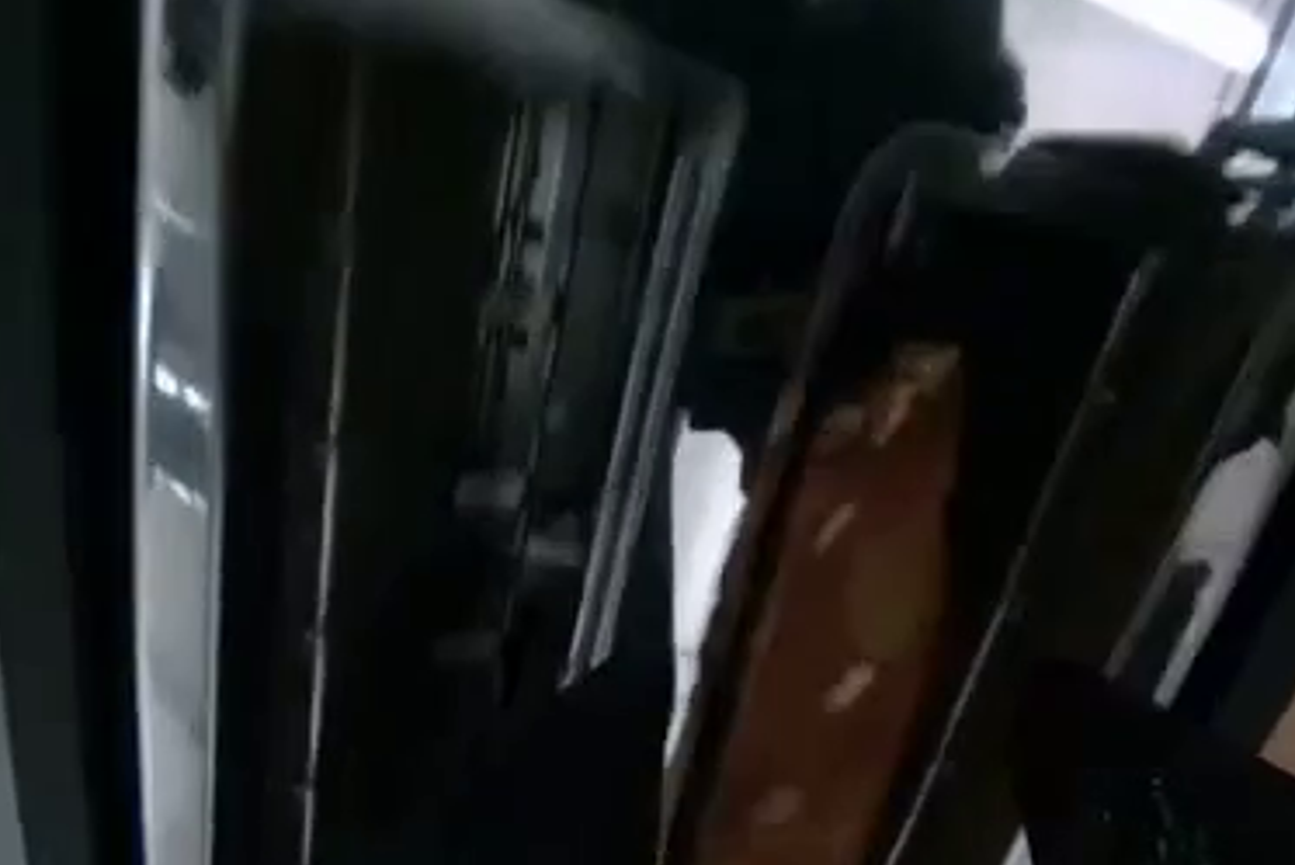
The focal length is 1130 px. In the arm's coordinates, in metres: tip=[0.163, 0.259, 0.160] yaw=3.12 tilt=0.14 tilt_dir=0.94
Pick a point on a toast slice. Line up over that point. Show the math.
Toast slice: pixel (803, 713)
Where the gripper would land: (861, 709)
Gap right in the picture ≈ -0.006 m
Gap up in the picture ≈ 0.004 m
Picture right, in the arm's axes = (cos(yaw), sin(yaw)) = (cos(3.12), sin(3.12)) = (-1.000, 0.022)
Picture up, in the arm's axes = (-sin(yaw), cos(yaw)) = (-0.022, -1.000)
Move = gap right · picture right + gap up · picture up = -0.006 · (-1.000, 0.022) + 0.004 · (-0.022, -1.000) = (0.006, -0.004) m
New position = tip + move = (0.163, 0.259) + (0.006, -0.004) = (0.169, 0.255) m
Distance to move = √(0.006² + (-0.004)²) = 0.007 m
Lined up already (within 0.02 m)? 0.007 < 0.02, so yes
